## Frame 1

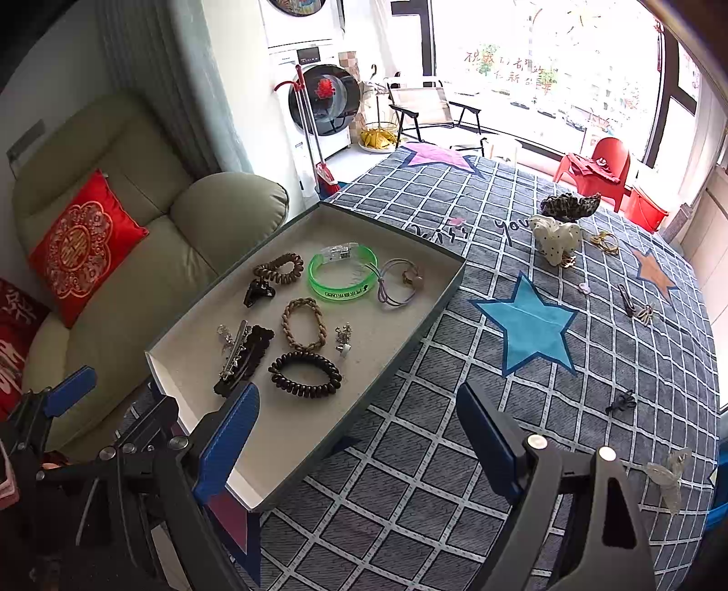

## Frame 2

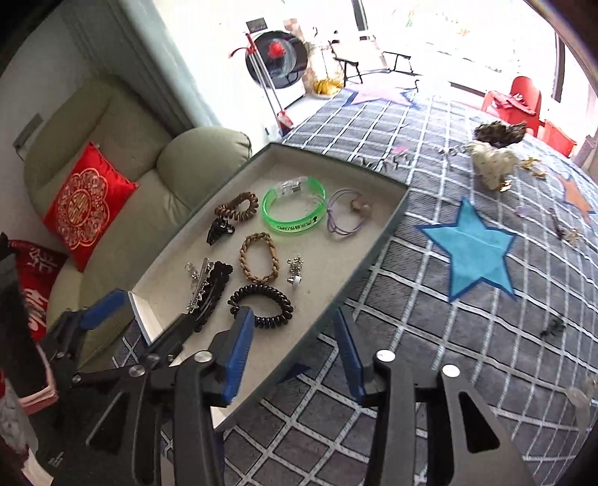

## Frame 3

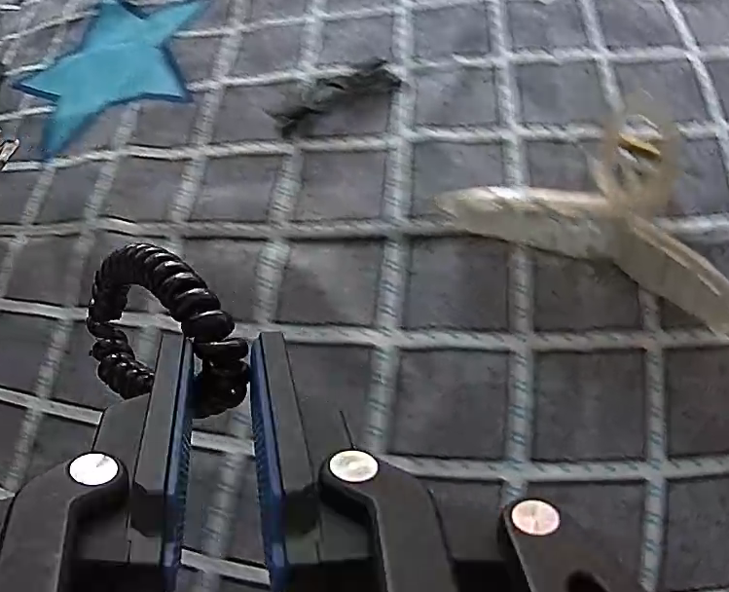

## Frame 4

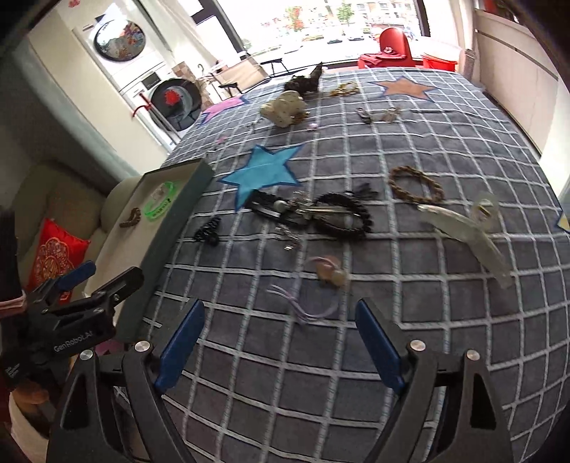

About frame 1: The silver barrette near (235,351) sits 0.254 m from the camera.
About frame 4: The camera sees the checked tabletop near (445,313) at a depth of 0.127 m.
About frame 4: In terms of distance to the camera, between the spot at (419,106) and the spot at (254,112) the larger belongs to the spot at (254,112).
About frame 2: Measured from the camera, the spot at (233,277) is 0.245 m away.
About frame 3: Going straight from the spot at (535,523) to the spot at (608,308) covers 0.121 m.
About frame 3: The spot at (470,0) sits 0.248 m from the camera.
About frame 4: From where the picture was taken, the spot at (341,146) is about 0.259 m away.
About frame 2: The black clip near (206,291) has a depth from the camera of 0.236 m.
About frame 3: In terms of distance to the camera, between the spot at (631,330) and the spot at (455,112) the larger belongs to the spot at (455,112).
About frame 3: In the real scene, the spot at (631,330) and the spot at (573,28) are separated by 0.133 m, point to point.
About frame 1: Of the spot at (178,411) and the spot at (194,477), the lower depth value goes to the spot at (194,477).
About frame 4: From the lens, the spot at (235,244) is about 0.239 m away.
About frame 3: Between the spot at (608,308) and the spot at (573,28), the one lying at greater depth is the spot at (573,28).
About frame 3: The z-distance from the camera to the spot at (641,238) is 0.160 m.
